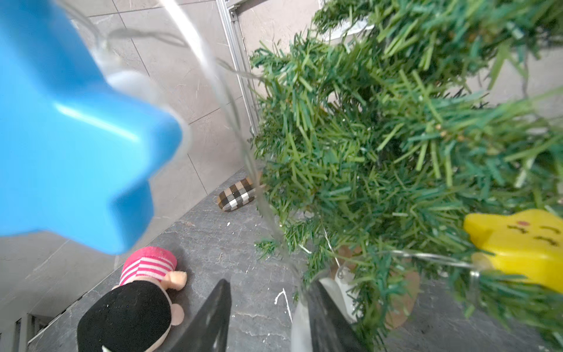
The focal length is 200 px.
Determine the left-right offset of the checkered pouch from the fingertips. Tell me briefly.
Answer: Around 8.6 cm left.
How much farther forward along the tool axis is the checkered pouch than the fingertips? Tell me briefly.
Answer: 35.1 cm along the approach axis.
